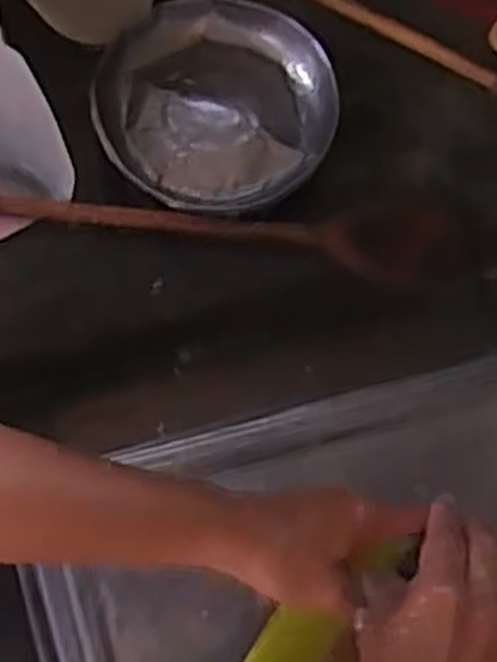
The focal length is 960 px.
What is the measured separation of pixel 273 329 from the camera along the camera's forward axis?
0.648m

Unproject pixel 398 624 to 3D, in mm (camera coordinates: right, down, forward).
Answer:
(67, 133, 448)

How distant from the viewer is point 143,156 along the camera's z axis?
63.3 centimetres

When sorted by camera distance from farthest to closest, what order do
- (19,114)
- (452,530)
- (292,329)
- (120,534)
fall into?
(292,329) > (19,114) > (452,530) > (120,534)

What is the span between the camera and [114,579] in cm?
57.2

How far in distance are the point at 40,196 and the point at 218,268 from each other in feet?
0.408

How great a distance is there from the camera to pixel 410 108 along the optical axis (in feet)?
2.098

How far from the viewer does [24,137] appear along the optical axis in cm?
58.6

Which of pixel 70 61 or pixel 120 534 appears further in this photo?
pixel 70 61

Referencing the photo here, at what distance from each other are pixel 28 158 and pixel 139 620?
29.0 centimetres

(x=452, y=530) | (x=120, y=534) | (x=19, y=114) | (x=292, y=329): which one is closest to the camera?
(x=120, y=534)

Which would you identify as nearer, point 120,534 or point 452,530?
point 120,534

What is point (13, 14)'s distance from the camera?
1.991ft

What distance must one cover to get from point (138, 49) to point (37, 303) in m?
0.200

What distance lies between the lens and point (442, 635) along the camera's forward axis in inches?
17.25

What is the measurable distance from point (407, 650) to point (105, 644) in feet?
0.638

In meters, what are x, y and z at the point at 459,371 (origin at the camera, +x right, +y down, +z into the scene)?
(0.138, 0.026, 0.646)

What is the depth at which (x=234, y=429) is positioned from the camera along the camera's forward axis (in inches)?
24.03

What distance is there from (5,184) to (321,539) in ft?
1.003

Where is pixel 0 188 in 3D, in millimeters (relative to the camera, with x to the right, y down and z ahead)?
(-160, -92, 609)

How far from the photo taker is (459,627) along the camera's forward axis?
438 millimetres

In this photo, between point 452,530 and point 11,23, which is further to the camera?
point 11,23

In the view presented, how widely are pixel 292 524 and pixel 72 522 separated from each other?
109mm
